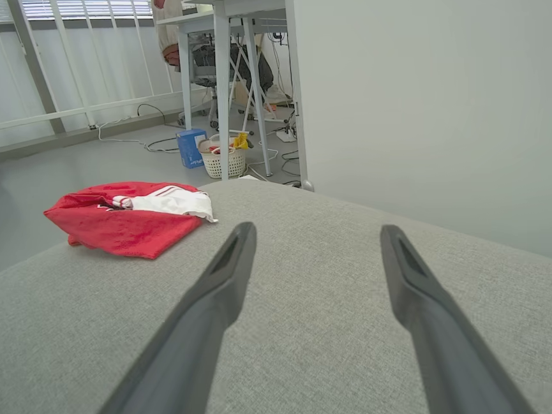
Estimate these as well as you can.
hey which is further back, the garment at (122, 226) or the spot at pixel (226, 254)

garment at (122, 226)

